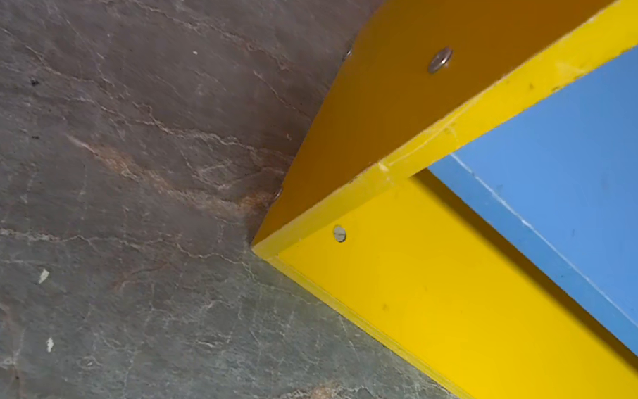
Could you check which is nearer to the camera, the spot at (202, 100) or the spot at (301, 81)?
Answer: the spot at (202, 100)
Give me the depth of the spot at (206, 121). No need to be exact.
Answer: 283 mm
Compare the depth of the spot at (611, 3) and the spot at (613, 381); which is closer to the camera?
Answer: the spot at (611, 3)
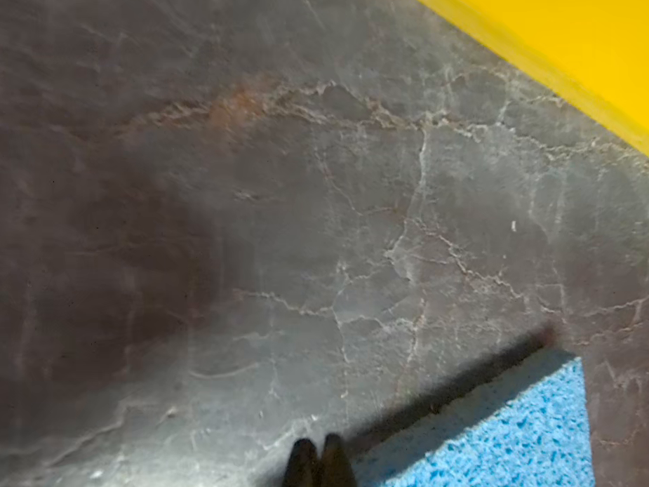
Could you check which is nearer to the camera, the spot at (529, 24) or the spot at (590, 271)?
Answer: the spot at (529, 24)
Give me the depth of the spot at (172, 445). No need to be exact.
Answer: 123 mm
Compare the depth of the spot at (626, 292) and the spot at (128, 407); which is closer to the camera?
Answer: the spot at (128, 407)
